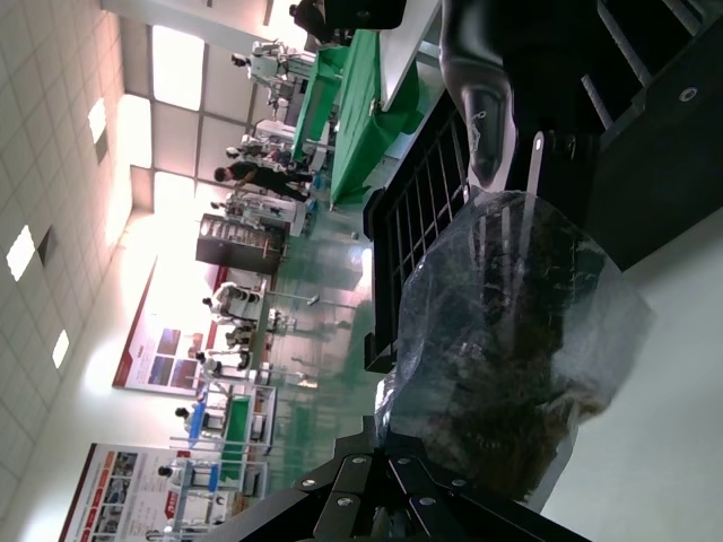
From where this photo was taken, how far away is point column 721, row 395?
(1) 0.3 ft
(2) 1.0 ft
(3) 0.5 ft
(4) 0.1 ft
(2)

What distance separates point column 180, row 285 from the camera?
(1) 58.3 ft
(2) 125.6 ft
(3) 27.1 ft
(3)

Next, the distance between point column 146, row 134 and point column 36, row 470.
(1) 9.5 ft
(2) 5.0 ft
(3) 18.0 ft
(4) 2.6 ft
(3)

